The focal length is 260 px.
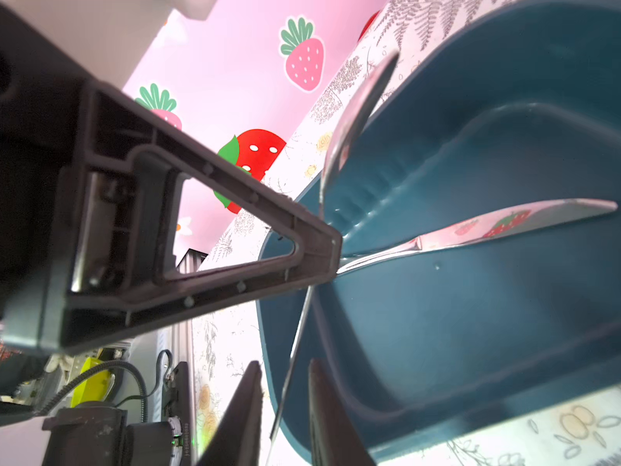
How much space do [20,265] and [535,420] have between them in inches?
8.37

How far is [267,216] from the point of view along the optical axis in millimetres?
78

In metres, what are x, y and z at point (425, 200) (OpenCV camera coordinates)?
(0.088, -0.024, 0.213)

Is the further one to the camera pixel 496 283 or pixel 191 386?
pixel 191 386

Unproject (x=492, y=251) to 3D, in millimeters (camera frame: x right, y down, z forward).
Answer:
(111, 11, 175)

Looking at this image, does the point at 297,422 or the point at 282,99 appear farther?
the point at 282,99

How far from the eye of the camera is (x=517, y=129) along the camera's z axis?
0.185m

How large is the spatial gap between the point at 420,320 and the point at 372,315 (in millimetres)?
36

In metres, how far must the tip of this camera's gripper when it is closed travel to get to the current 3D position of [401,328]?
0.127

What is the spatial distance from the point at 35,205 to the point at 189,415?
0.387 m

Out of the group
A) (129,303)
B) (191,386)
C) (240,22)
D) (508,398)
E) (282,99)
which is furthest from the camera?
(282,99)

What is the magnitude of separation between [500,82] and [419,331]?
6.33 inches

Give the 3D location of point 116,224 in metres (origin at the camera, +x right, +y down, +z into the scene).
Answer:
(-0.053, -0.002, 0.066)

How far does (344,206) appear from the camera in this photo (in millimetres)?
234

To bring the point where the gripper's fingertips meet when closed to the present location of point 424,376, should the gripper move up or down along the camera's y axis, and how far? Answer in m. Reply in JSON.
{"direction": "down", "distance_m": 0.038}

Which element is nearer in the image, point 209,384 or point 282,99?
point 209,384

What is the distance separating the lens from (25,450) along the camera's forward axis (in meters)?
0.220

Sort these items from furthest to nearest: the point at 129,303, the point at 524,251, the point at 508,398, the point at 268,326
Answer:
the point at 268,326, the point at 524,251, the point at 508,398, the point at 129,303

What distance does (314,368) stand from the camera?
8.9cm

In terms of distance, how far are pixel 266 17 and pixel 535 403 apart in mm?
434

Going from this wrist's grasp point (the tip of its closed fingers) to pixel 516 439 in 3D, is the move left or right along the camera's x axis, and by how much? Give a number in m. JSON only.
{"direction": "right", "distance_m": 0.113}

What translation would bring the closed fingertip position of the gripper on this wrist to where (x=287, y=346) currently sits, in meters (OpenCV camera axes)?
(-0.009, 0.033, 0.108)

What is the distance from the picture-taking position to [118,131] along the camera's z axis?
0.061m

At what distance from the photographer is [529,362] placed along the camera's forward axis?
0.489 ft

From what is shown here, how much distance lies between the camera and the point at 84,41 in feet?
0.241

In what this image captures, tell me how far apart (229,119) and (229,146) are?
0.043 meters

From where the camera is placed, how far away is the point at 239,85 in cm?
38.2
